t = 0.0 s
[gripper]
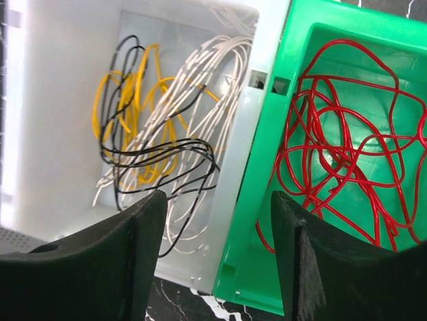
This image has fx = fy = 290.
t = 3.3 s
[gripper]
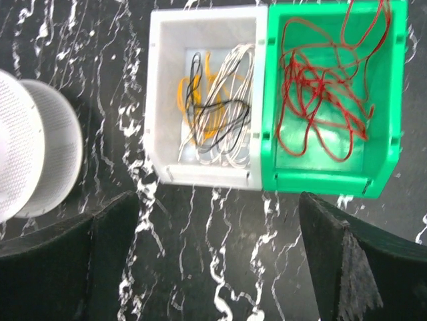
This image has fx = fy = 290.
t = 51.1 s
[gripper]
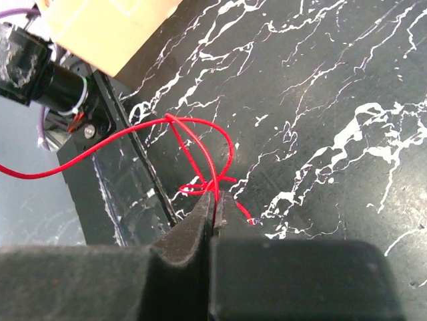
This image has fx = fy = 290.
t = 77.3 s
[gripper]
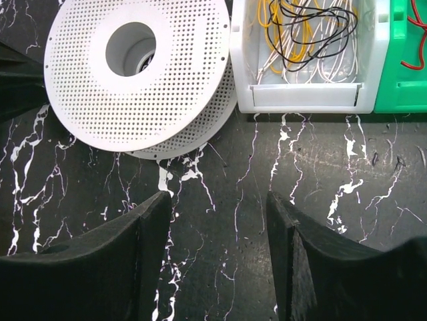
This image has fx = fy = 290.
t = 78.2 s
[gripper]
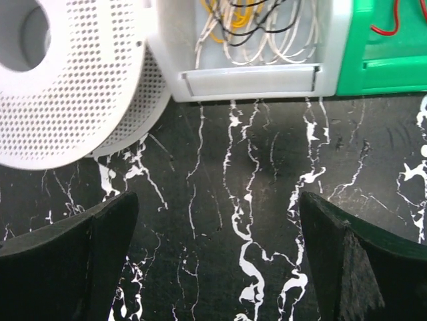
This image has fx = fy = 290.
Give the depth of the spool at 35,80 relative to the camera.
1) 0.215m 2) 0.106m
1)

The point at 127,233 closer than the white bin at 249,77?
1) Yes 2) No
1)

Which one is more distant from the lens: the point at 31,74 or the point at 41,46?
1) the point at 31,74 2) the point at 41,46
2)

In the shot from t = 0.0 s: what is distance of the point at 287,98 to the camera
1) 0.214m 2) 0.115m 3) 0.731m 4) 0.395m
2)

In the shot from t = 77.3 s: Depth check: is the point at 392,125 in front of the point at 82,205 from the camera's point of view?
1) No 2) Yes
2)

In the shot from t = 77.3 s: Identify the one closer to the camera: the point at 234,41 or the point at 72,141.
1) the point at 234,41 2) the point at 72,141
1)

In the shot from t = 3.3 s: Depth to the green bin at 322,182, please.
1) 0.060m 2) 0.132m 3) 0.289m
3)

